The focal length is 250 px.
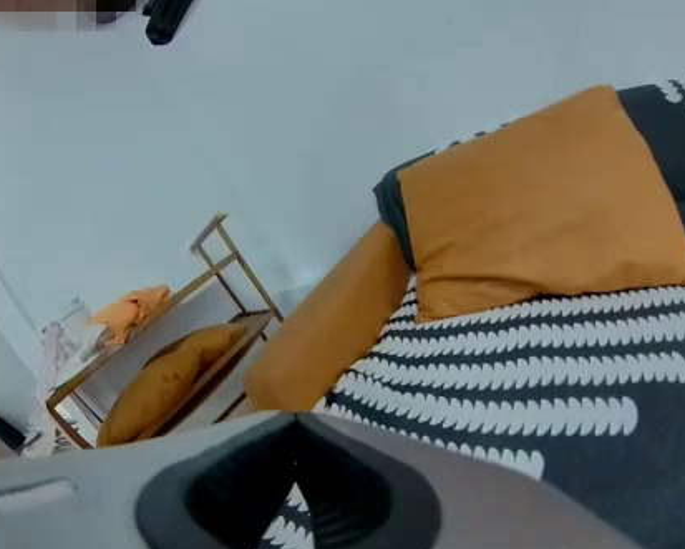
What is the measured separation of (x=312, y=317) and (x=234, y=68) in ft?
3.05

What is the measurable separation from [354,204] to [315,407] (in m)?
0.66

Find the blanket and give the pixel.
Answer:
(594, 365)

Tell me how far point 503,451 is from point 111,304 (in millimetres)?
805

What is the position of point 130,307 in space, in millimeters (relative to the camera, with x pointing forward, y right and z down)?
(468, -504, 76)

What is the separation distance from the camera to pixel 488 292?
0.43 m

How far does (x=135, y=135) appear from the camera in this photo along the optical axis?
0.76 meters

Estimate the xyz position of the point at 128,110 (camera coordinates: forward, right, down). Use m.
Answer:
(0.733, -0.877, -0.733)

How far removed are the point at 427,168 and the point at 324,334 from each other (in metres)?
0.43

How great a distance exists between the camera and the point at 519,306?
1.355 ft

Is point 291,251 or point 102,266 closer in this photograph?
point 102,266

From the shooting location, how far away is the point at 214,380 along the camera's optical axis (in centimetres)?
59.1

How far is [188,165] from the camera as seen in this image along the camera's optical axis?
92.5cm

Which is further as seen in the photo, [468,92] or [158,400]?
[468,92]

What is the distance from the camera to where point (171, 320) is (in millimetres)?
778

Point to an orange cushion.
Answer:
[546, 206]

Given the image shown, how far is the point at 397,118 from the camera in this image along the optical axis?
25.56 inches

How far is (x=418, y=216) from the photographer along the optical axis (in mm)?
557

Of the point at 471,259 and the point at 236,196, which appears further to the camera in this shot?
the point at 236,196
